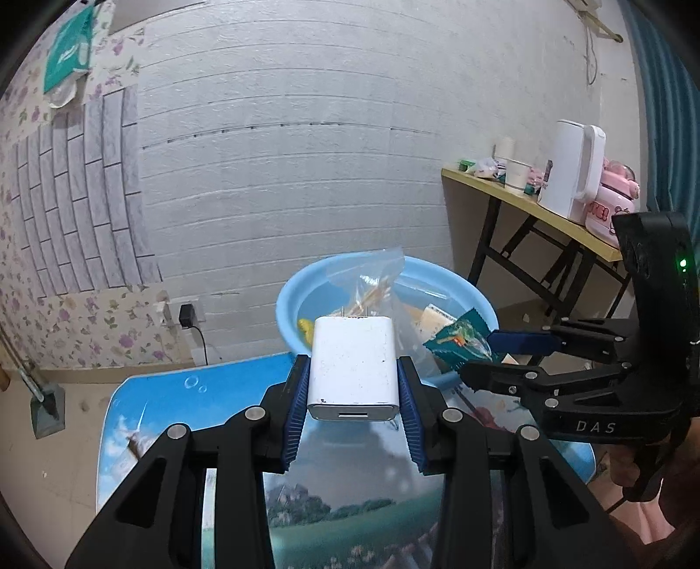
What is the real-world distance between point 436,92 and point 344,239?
0.54 meters

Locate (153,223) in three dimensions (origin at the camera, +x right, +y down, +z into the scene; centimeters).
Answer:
(-53.1, -18.3, 56.3)

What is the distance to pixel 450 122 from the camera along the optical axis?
2.185 feet

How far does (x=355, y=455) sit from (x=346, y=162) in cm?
66.3

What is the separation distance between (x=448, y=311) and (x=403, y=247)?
54.1cm

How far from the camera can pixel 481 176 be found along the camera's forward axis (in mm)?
660

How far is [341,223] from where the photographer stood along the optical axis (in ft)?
2.46

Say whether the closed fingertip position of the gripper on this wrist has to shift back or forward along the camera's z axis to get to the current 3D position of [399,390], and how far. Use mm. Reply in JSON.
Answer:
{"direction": "back", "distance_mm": 28}

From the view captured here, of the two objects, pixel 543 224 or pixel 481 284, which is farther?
pixel 481 284

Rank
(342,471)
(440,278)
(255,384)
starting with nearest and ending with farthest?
(342,471) < (255,384) < (440,278)

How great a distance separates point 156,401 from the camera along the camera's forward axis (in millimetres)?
247

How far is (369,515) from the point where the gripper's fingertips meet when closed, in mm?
168

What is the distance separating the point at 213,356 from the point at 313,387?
909mm

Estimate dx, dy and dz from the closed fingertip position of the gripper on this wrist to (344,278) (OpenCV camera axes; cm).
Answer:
(-0.7, -4.9, 16.2)

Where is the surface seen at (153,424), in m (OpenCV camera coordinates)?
(-0.229, 0.155, 0.219)

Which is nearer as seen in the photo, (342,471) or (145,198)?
(342,471)

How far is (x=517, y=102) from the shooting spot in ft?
2.18

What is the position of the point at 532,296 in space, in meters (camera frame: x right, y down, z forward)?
(1.108, 0.032, 1.367)

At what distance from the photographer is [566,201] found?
38.8 cm

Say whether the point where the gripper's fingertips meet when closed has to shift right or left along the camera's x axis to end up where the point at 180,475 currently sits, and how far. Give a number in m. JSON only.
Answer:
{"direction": "left", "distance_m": 0.043}

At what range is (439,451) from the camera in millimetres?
64

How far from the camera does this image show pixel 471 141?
0.72 m

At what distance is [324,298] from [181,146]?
544 millimetres

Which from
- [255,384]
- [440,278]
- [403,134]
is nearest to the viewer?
[255,384]

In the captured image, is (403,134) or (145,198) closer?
(145,198)

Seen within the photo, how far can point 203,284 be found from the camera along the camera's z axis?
70.9cm

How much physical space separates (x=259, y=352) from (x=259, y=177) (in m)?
0.59
